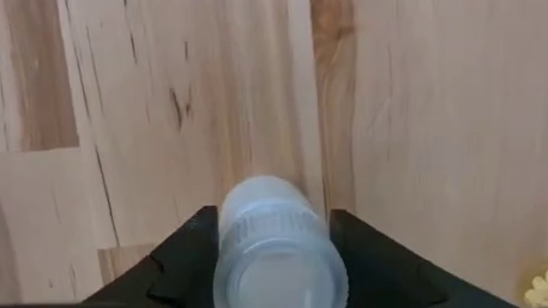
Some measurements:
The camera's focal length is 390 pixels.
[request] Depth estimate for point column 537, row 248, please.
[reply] roughly 17.1 centimeters
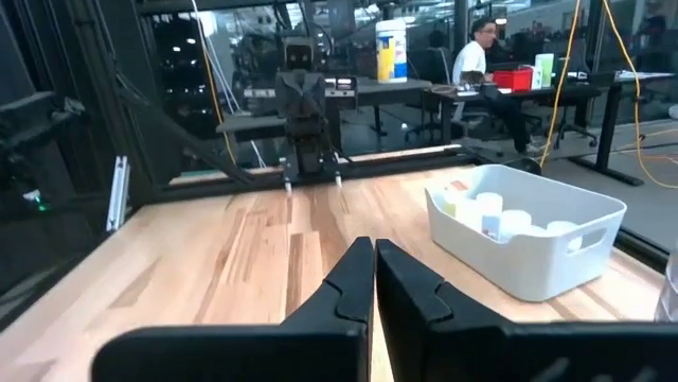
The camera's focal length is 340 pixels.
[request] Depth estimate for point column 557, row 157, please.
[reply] roughly 342.1 centimeters
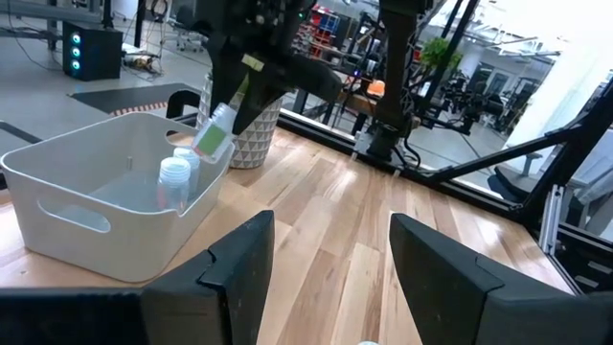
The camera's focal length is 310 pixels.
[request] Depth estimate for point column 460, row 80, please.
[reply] roughly 204.4 centimeters
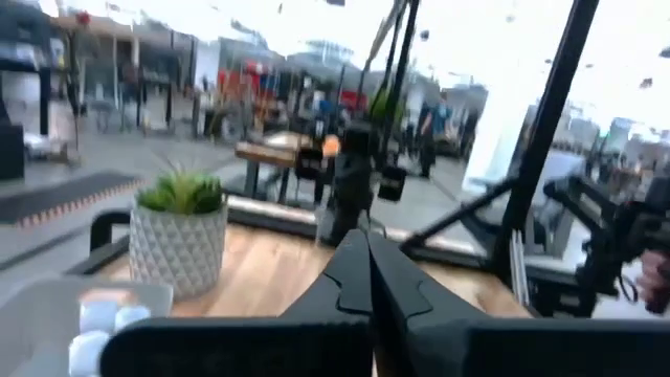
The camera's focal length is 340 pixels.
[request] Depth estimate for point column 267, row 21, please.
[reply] roughly 428.9 centimeters
